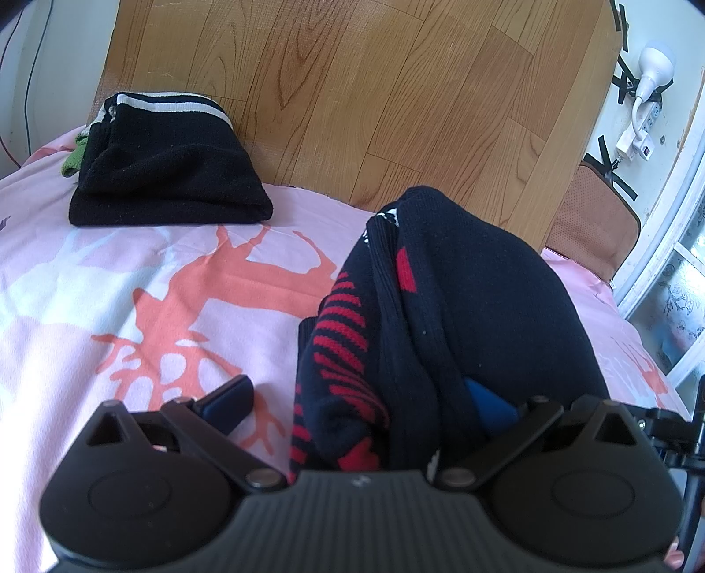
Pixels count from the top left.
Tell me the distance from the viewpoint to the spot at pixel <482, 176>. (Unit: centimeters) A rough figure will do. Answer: 46 cm
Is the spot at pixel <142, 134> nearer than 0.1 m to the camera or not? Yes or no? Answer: no
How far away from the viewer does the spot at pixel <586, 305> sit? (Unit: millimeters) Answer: 505 mm
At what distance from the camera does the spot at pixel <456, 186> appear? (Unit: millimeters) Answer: 470 mm
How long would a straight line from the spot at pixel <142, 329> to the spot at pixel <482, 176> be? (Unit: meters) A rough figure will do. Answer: 0.49 m
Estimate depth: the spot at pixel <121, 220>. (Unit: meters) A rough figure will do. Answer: 0.20 m
